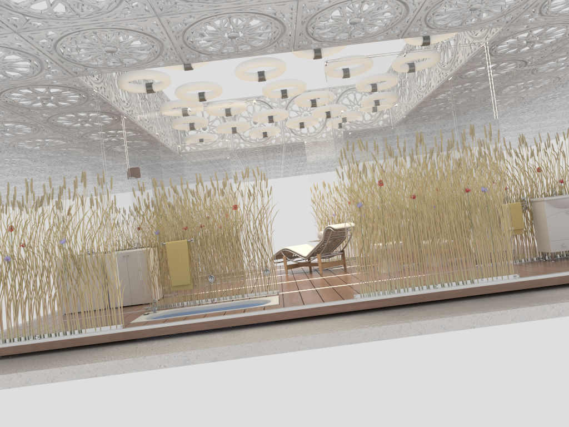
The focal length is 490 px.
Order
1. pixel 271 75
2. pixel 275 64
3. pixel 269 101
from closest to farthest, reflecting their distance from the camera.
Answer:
pixel 275 64
pixel 271 75
pixel 269 101

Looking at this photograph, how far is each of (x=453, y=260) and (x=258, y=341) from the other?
228 cm

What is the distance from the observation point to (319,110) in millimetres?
9591

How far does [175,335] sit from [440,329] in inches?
109

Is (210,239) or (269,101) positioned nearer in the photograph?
(210,239)

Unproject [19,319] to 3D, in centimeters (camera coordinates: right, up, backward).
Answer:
(-281, -112, -522)

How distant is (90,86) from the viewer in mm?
5920

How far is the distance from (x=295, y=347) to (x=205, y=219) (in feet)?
8.32

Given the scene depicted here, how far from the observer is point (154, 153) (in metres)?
6.55

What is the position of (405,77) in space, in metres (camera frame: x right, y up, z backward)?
(1.32, 1.48, -5.37)

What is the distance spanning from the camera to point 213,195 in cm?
654

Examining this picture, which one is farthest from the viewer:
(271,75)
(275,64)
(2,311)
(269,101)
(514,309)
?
(269,101)

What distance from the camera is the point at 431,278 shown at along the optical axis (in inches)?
209

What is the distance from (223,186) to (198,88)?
161cm

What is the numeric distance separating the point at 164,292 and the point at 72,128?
240 cm

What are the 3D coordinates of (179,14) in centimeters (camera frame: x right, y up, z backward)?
(-91, 171, -424)

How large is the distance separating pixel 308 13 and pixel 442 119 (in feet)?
6.20

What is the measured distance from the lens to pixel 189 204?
6.54 m

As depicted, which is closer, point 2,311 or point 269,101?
point 2,311

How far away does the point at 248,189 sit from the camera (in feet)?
21.5

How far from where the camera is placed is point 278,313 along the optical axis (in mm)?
5282

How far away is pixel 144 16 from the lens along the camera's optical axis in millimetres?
4205
